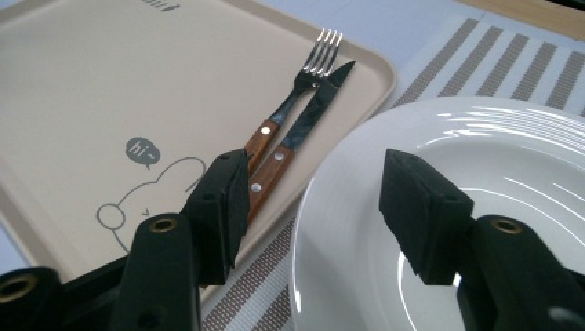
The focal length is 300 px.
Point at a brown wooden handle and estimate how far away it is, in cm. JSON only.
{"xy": [265, 181], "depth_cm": 18.5}
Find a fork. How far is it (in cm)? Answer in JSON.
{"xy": [315, 71], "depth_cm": 24.8}
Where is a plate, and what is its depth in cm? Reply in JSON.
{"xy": [504, 145], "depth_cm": 17.5}
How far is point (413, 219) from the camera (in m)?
0.080
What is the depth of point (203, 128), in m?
0.223
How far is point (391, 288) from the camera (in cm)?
14.8
